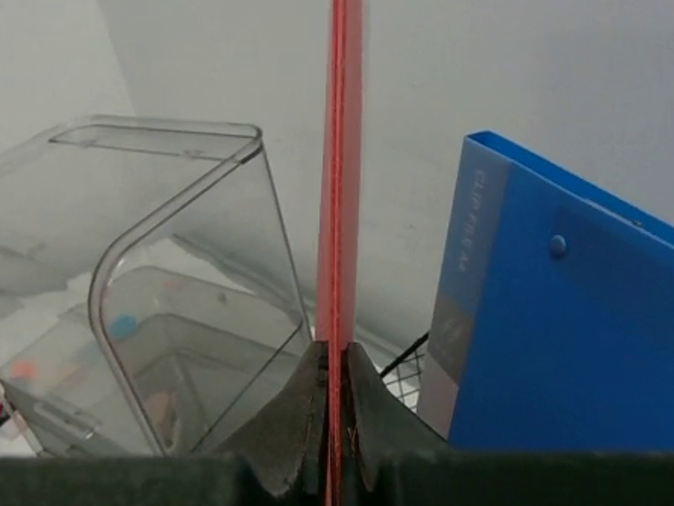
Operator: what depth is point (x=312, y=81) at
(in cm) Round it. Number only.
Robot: 66
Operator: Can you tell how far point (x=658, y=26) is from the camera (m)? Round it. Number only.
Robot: 0.38
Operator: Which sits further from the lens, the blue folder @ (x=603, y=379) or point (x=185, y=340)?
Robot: point (x=185, y=340)
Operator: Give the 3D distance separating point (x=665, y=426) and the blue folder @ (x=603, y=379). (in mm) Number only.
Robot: 28
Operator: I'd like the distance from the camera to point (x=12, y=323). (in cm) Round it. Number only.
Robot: 50
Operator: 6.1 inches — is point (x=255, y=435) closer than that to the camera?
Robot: Yes.
